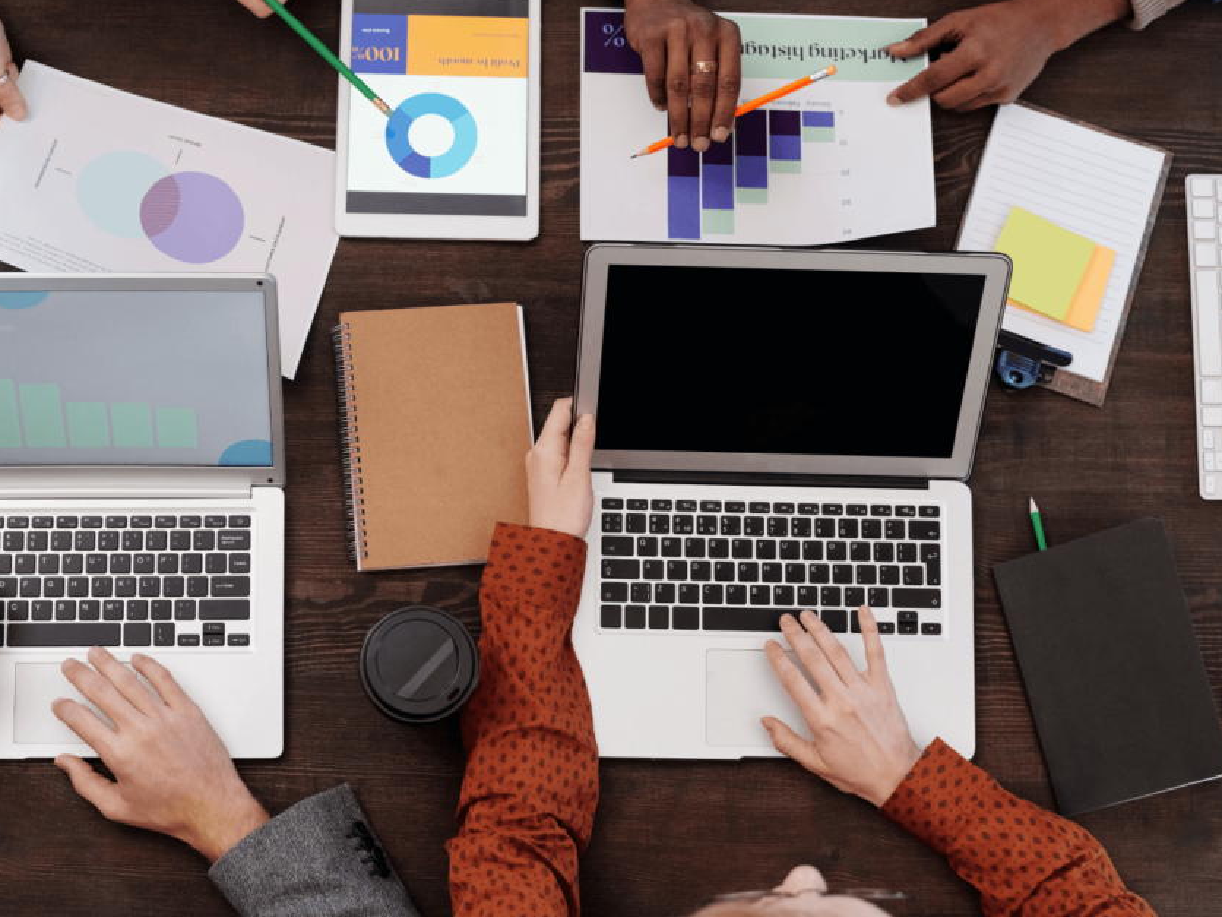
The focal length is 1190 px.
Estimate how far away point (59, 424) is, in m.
0.908
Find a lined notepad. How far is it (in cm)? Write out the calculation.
Location: (1072, 202)
Endpoints: (1040, 111), (1108, 375)
Size in pixels = √((1108 - 1040)² + (375 - 111)²) = 273 px
Actual size ≈ 23.0 cm
Distance from the camera = focal length · actual size / size in pixels = 1190 · 23.0 / 273 = 100.3 cm
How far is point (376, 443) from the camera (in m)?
0.951
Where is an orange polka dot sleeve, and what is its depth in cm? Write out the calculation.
Location: (1007, 844)
Endpoints: (904, 778), (1149, 913)
Size in pixels = √((1149 - 904)² + (913 - 778)²) = 280 px
Actual size ≈ 21.1 cm
Distance from the camera = focal length · actual size / size in pixels = 1190 · 21.1 / 280 = 89.7 cm
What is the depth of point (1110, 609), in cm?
94.4
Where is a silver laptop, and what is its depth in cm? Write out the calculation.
Location: (776, 483)
Endpoints: (709, 756), (835, 253)
Size in pixels = √((835 - 709)² + (756 - 253)²) = 519 px
Actual size ≈ 40.6 cm
Distance from the camera = focal length · actual size / size in pixels = 1190 · 40.6 / 519 = 93.1 cm
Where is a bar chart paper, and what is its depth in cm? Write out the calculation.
Location: (768, 151)
Endpoints: (582, 151), (928, 132)
Size in pixels = √((928 - 582)² + (151 - 132)²) = 347 px
Actual size ≈ 29.4 cm
Distance from the camera = focal length · actual size / size in pixels = 1190 · 29.4 / 347 = 100.8 cm
